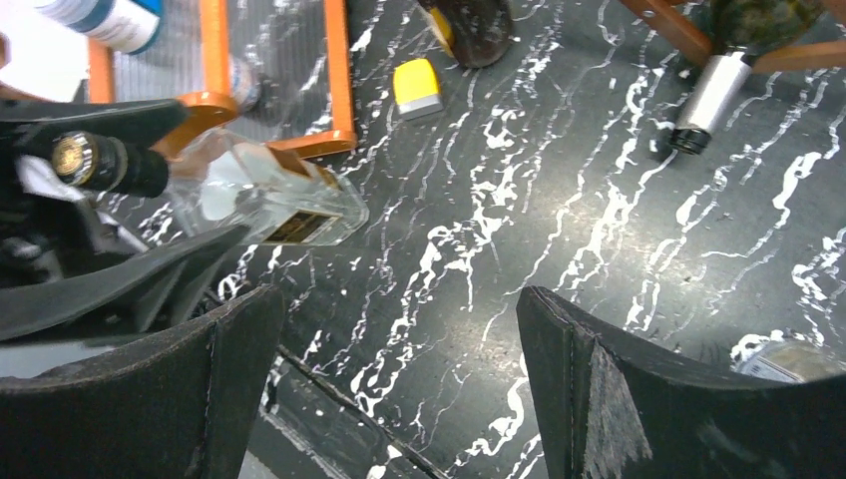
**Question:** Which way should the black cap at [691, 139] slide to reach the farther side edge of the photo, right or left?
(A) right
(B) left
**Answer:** B

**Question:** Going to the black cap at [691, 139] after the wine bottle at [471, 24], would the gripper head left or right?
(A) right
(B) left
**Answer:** A

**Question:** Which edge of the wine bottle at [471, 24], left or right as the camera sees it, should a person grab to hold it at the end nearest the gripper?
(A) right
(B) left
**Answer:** B

